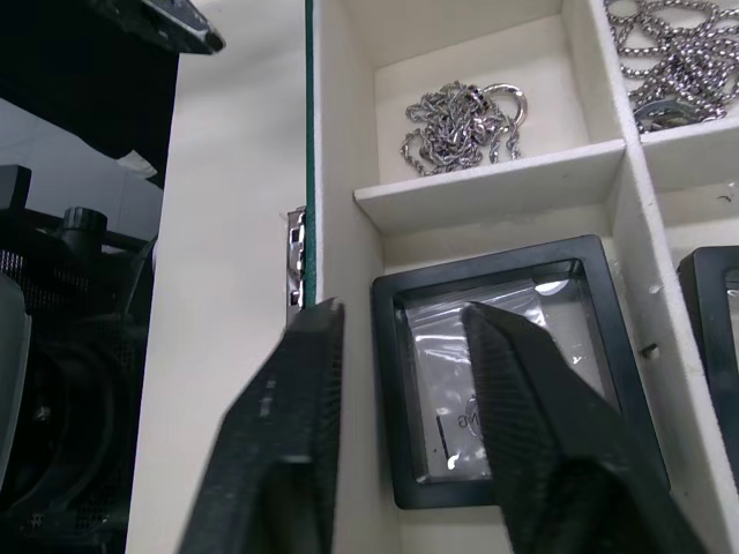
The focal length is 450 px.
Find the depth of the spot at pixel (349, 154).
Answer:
Approximately 0.140 m.
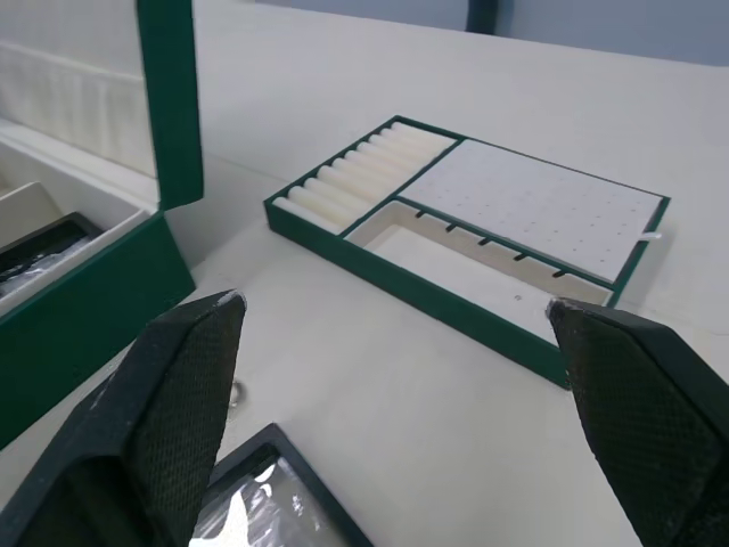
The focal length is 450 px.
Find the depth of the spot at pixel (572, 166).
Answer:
Approximately 0.336 m.
